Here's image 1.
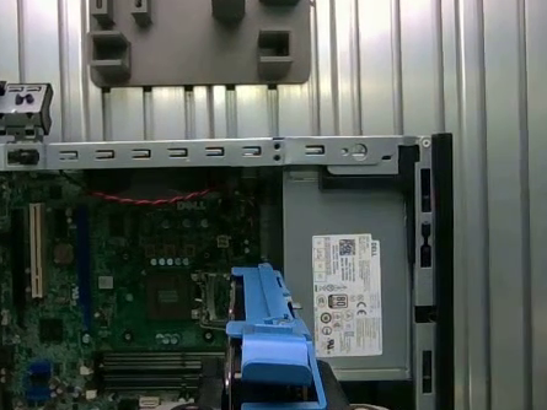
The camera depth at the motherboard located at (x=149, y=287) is 44 cm.
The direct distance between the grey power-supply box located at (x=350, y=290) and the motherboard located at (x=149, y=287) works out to 21 cm.
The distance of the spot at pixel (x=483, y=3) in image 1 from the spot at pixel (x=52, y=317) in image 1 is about 50 cm.
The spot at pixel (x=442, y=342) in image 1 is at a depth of 30 cm.
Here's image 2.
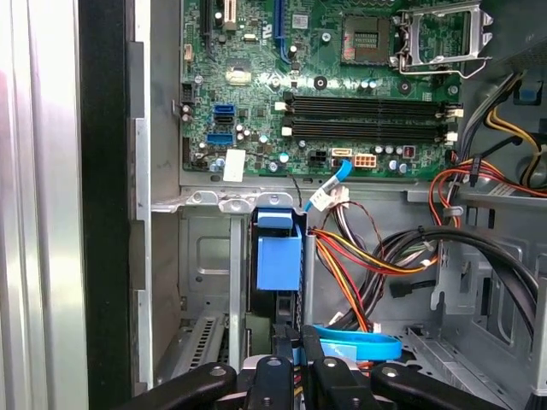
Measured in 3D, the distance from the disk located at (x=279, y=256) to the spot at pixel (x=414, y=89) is 22 cm.
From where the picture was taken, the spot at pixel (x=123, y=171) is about 14 cm away.
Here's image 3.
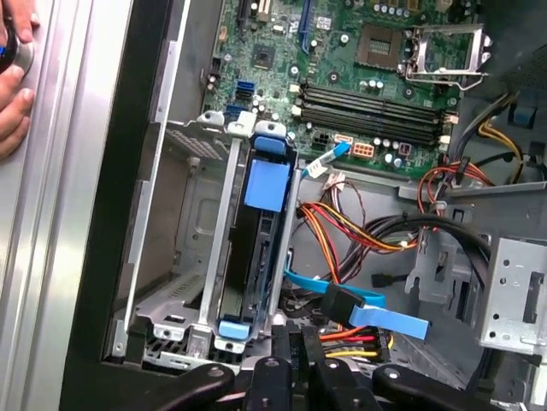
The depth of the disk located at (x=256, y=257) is 19 cm.
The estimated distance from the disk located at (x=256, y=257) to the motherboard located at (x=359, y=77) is 23 cm.
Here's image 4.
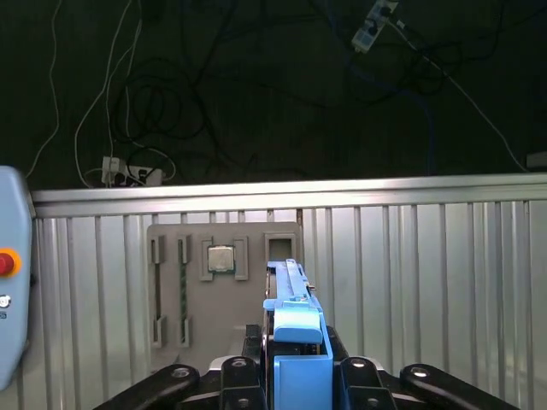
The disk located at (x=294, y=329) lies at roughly 13 cm from the camera.
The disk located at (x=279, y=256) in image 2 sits 16 cm from the camera.
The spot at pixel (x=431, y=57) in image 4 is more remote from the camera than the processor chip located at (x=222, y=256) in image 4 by 86 cm.
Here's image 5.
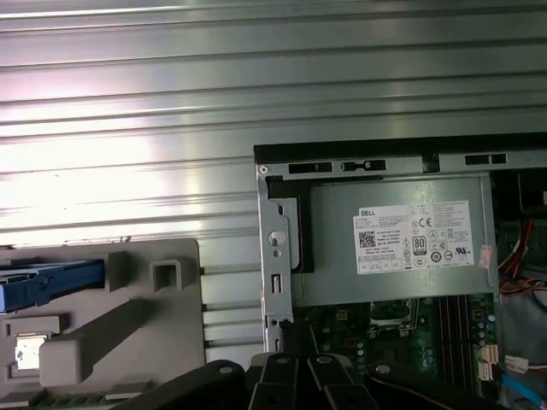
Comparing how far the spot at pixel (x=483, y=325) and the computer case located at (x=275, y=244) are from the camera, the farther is the spot at pixel (x=483, y=325).
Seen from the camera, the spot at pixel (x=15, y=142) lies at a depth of 37 cm.
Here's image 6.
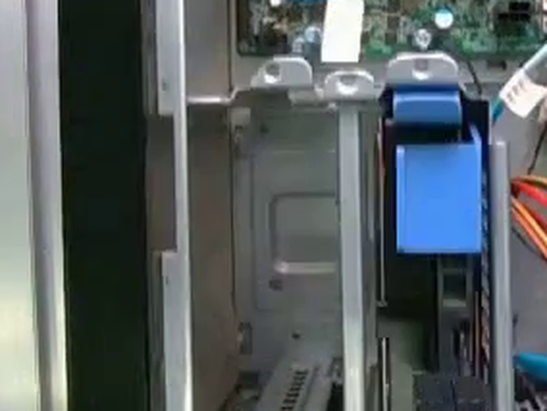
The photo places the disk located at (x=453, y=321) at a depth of 19 cm.
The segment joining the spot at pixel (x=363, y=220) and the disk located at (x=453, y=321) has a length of 3 cm.
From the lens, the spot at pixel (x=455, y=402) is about 14 cm away.
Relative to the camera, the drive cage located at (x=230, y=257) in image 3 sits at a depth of 19 cm.
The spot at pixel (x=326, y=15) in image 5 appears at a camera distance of 39 cm.
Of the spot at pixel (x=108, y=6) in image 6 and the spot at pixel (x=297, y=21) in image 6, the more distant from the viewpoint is the spot at pixel (x=297, y=21) in image 6.
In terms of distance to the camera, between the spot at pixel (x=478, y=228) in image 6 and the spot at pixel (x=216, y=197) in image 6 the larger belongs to the spot at pixel (x=216, y=197) in image 6.
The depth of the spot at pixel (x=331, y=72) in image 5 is 38 cm.
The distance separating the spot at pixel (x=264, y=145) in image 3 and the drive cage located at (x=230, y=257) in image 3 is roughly 7 cm.
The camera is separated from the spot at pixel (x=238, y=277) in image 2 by 17 cm.
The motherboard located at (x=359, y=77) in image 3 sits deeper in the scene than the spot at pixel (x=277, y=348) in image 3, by 20 cm.
